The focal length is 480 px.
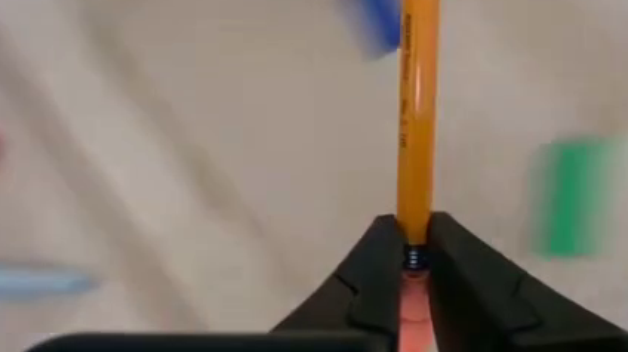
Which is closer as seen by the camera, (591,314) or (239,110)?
(591,314)

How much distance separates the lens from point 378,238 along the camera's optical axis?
0.090 m

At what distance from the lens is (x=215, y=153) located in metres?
0.235

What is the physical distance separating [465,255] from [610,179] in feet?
0.511

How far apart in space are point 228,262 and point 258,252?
0.050 feet

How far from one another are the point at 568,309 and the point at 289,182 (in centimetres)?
17.2

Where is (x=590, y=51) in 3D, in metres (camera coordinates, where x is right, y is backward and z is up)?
(0.123, -0.198, 0.056)

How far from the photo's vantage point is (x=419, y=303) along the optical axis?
0.098 metres

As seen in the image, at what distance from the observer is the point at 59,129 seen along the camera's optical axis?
25.2cm

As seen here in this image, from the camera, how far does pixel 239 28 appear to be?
0.233 metres

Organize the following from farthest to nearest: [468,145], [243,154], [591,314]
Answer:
[243,154] → [468,145] → [591,314]

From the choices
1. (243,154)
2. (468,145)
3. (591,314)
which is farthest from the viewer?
(243,154)

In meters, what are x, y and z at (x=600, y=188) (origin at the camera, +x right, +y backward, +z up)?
(0.125, -0.197, -0.006)

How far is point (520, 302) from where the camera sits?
63mm

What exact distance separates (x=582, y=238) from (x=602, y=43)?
3.43 inches

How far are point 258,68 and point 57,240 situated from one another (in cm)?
13.1

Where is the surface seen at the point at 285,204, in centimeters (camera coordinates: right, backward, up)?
(-1.3, -22.7, -1.3)

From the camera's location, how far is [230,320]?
0.232 m

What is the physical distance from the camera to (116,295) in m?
0.244

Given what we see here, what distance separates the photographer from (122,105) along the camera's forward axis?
245mm

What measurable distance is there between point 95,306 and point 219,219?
0.249ft

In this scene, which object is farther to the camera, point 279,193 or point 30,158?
point 30,158

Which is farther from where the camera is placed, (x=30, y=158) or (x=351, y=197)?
(x=30, y=158)
